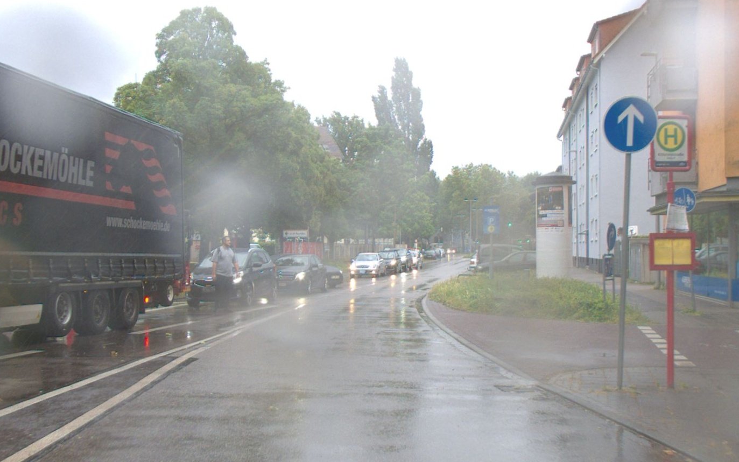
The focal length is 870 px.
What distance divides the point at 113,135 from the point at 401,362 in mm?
7487

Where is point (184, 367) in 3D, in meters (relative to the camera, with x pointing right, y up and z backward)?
(-2.27, -1.60, -10.58)

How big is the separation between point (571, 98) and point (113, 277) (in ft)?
31.6

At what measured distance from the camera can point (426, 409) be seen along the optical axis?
8.39 metres

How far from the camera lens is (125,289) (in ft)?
54.5

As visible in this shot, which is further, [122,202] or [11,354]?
[122,202]

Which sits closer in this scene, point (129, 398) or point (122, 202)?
point (129, 398)

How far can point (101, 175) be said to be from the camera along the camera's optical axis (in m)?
15.5

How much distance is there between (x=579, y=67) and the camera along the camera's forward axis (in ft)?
32.0

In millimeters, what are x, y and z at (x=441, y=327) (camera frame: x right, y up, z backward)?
(1518, -1935, -18424)

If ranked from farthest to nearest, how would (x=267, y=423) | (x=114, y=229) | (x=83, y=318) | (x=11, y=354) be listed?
(x=114, y=229) > (x=83, y=318) > (x=11, y=354) > (x=267, y=423)

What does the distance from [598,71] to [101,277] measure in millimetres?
9695

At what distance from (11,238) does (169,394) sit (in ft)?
17.0

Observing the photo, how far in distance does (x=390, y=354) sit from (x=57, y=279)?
18.2 feet

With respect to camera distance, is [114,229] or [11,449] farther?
[114,229]

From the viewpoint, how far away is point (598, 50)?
9.74 meters

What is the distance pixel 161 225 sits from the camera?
18.4m

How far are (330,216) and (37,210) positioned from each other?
2328 inches

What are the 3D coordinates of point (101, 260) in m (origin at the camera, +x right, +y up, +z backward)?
(-4.85, -0.51, -15.57)

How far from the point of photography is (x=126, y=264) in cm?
1641

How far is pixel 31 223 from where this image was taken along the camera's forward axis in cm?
1270

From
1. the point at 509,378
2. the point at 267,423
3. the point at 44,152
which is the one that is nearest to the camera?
the point at 267,423

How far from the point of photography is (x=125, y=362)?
10.8m
